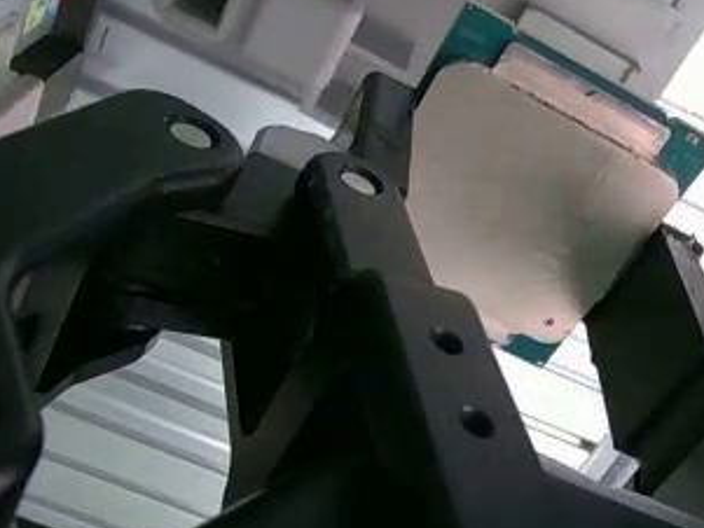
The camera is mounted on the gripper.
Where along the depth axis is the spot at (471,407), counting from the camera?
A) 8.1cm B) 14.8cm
A) 8.1cm
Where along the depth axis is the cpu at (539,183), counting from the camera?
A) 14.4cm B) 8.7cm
A) 14.4cm
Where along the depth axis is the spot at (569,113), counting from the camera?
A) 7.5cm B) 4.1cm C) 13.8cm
C) 13.8cm
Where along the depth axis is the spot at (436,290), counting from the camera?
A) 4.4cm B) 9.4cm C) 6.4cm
B) 9.4cm
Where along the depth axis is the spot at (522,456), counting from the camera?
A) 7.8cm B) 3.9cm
A) 7.8cm
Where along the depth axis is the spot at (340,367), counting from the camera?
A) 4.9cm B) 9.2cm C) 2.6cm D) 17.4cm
B) 9.2cm
